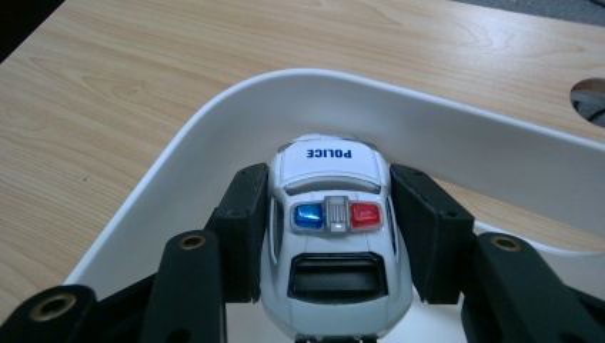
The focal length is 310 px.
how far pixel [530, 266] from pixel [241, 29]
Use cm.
31.8 centimeters.
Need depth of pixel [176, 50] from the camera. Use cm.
30.7 centimeters.
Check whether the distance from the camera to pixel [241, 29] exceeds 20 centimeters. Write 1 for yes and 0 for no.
1
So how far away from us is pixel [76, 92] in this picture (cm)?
29.5 centimeters.
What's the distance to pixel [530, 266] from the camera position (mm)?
59 millimeters.
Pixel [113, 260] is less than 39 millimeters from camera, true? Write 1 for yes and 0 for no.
0
